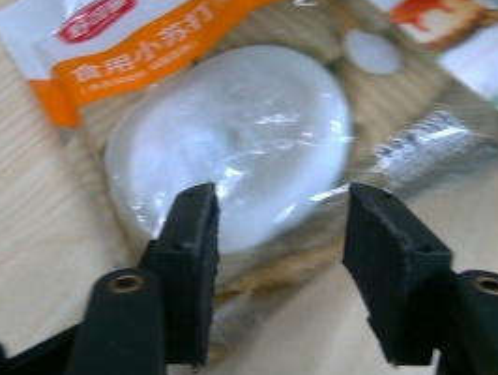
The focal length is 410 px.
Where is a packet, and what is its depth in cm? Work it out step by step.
Position in the image: (195, 74)
Opposite edges: (92, 194), (369, 2)
Size in the image = sqrt((369 - 92)^2 + (194 - 2)^2) = 337 px
Real size ≈ 14.2 cm
Depth = focal length * real size / size in the image = 410 * 14.2 / 337 = 17.3 cm
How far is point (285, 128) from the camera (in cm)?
14.5
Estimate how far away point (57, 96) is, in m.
0.180
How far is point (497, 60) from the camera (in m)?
0.163
